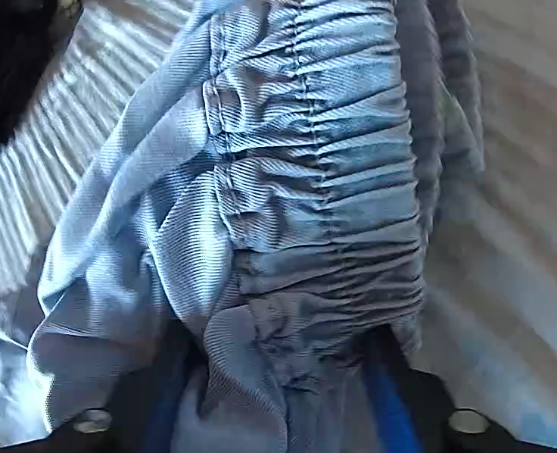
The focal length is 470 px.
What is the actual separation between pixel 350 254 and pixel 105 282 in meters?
0.06

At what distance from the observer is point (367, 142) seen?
9.3 centimetres

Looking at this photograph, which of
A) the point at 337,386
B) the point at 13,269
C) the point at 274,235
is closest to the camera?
the point at 274,235

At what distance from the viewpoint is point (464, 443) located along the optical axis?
0.234ft

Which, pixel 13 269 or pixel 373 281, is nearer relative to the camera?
pixel 373 281

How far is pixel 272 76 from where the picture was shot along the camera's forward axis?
95mm

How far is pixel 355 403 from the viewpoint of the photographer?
13.5 cm

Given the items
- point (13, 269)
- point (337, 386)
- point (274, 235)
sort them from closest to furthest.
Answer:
point (274, 235) → point (337, 386) → point (13, 269)

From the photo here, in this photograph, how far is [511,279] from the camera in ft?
0.41

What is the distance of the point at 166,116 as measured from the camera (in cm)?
10.6

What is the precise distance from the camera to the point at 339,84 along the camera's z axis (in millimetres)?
92

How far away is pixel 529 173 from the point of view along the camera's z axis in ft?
0.43

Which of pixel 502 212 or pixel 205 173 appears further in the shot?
pixel 502 212

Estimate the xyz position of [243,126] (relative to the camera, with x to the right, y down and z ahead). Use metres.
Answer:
(-0.007, -0.021, 0.097)

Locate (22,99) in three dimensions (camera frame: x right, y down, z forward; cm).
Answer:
(-18.9, -9.2, 29.8)

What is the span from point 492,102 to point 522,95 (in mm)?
11

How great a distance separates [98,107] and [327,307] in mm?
214

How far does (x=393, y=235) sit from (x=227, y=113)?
4.4cm

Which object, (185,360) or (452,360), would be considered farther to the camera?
(452,360)

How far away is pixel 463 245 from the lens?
13.5cm

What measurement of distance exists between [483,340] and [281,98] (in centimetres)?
8.9

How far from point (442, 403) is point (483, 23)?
139mm

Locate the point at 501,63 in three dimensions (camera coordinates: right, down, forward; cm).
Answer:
(8.0, -5.8, 14.6)
